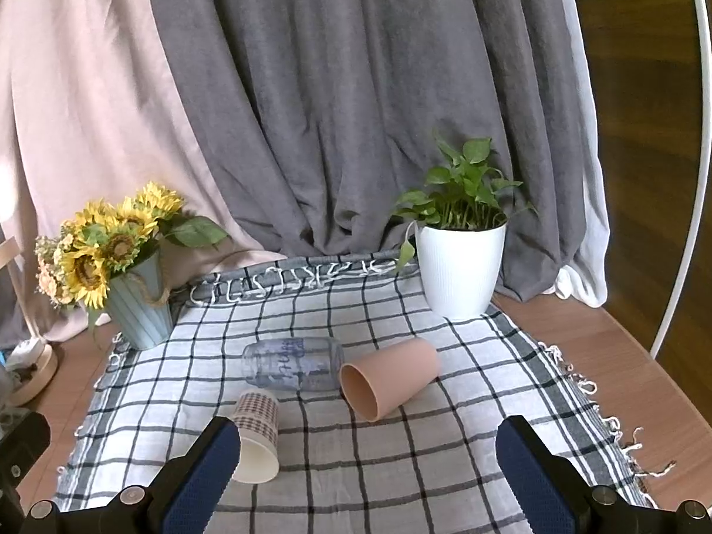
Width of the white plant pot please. 121 millimeters
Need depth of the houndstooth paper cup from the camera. 369 millimeters
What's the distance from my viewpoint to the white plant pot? 502 millimeters
